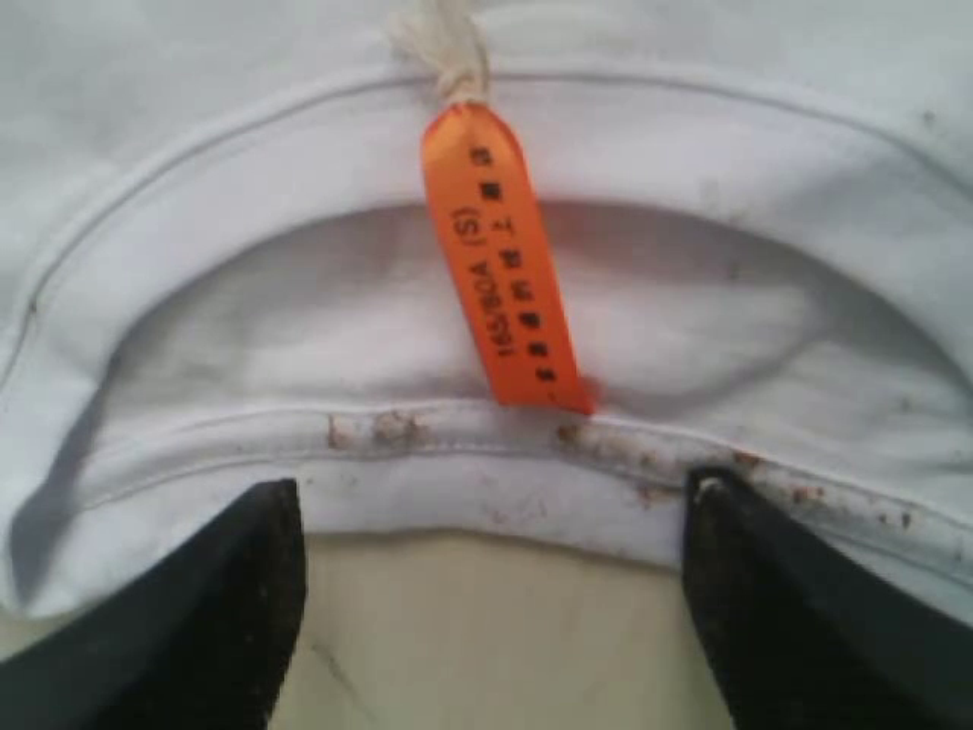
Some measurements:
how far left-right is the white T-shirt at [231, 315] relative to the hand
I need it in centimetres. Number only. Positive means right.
-4.2

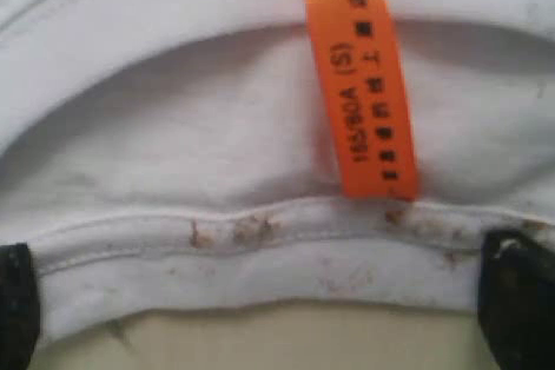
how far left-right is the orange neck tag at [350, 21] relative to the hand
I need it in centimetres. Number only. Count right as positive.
1.3

